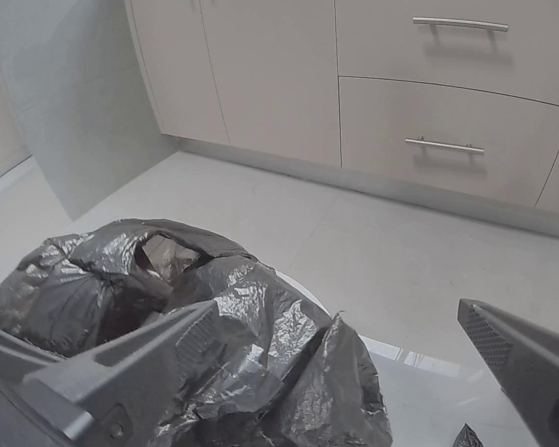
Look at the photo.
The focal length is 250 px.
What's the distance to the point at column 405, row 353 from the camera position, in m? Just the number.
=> 0.372
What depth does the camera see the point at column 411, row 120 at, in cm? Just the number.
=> 41.6
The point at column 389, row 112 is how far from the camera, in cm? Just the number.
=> 43.2
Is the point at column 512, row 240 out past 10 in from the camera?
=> yep
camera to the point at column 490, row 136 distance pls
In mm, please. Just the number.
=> 342
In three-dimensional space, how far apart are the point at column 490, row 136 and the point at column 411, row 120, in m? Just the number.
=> 0.156
